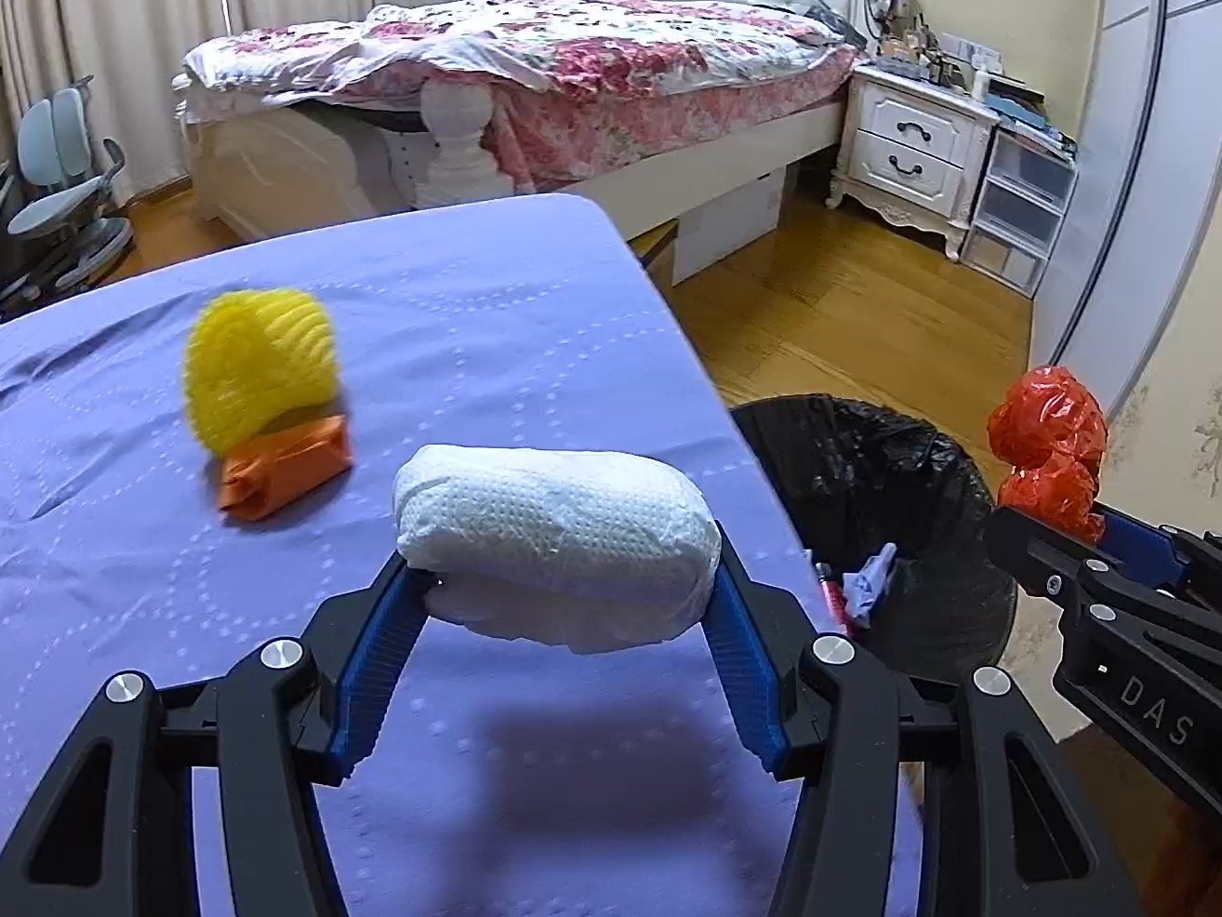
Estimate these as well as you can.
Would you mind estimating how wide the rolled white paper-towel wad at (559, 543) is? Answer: The rolled white paper-towel wad at (559, 543): about 0.057 meters.
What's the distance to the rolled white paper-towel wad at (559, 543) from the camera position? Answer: Close to 0.092 meters.
